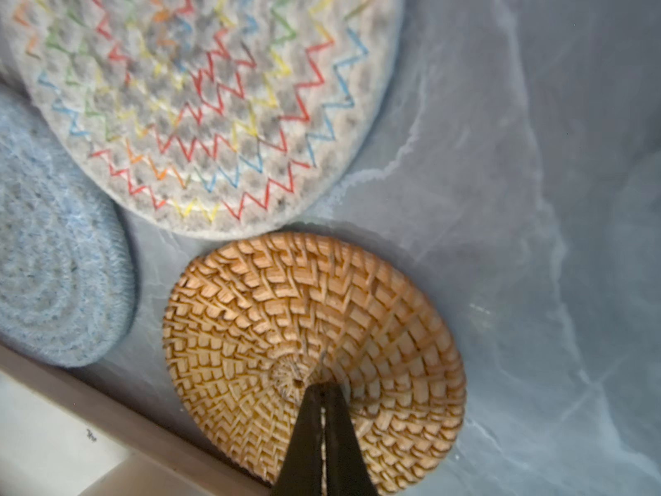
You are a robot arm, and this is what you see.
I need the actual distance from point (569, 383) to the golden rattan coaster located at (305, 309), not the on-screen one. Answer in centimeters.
Best guess: 8.1 cm.
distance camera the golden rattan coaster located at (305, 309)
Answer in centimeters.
The golden rattan coaster located at (305, 309) sits about 8.8 cm away.
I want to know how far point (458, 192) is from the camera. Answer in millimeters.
The depth is 72 mm.
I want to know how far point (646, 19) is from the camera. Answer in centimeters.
5.4 cm or so.
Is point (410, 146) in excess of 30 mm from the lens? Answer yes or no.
yes
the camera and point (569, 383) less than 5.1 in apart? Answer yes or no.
yes
